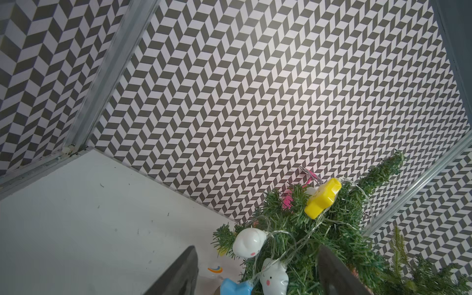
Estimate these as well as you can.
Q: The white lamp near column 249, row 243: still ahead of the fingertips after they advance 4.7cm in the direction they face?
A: Yes.
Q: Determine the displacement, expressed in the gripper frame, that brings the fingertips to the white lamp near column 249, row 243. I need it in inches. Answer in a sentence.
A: The hand-frame displacement from the fingertips to the white lamp near column 249, row 243 is 0.4in to the right, 3.4in down and 2.4in forward.
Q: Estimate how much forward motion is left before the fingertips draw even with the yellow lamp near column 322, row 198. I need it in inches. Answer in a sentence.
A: Ignoring sideways offset, the yellow lamp near column 322, row 198 is ahead of the fingertips along the gripper's axis by 3.7in.
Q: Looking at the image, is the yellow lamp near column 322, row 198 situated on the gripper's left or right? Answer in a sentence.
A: To center on the yellow lamp near column 322, row 198, the arm must translate right.
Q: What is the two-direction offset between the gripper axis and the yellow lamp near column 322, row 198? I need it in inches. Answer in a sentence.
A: To line the gripper up with the yellow lamp near column 322, row 198 in its own frame, it should move 3.9in to the right and 2.0in down.
